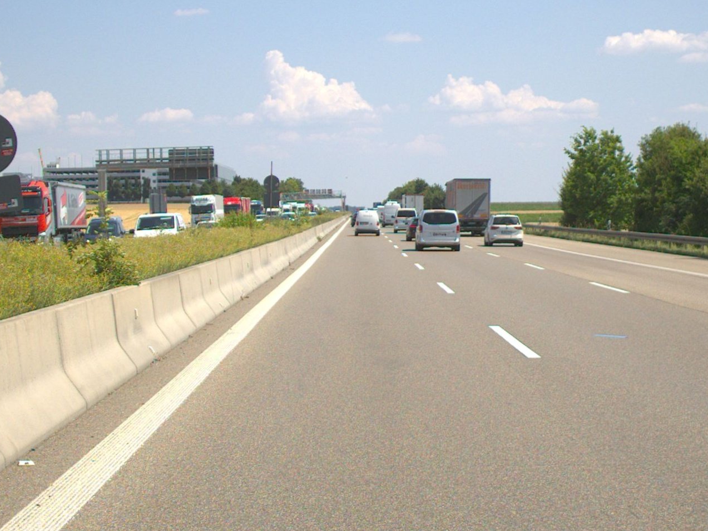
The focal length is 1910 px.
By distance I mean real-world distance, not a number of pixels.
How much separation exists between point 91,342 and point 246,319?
40.0 ft

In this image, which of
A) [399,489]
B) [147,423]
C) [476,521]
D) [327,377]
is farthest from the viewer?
[327,377]

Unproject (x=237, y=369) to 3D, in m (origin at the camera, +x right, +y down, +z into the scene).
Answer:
(-1.17, 1.04, 19.15)

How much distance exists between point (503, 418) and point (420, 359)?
5.75 m

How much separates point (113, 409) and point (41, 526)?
18.4 ft

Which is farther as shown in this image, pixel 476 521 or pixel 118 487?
pixel 118 487

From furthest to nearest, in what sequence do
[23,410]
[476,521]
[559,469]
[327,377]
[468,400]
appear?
[327,377] > [468,400] > [23,410] > [559,469] > [476,521]

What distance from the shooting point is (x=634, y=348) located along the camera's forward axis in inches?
888

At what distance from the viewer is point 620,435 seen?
13617mm

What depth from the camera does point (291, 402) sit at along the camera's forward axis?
52.2 feet

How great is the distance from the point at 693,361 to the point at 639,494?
9.87 meters

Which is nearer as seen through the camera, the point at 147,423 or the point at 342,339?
the point at 147,423

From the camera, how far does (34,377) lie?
13101mm

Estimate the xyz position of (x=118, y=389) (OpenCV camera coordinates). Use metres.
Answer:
(-1.97, 1.03, 16.00)

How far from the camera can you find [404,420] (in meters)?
14.5

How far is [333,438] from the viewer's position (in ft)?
43.9

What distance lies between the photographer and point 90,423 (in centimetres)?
1405

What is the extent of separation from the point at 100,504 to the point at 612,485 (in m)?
2.96

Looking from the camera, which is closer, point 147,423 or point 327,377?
point 147,423

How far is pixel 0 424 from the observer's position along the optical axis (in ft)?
38.9

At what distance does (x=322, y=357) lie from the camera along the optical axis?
20.9 m

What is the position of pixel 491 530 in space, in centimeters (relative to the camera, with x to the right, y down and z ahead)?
(68, 130, 943)

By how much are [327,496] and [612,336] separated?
14.8 metres
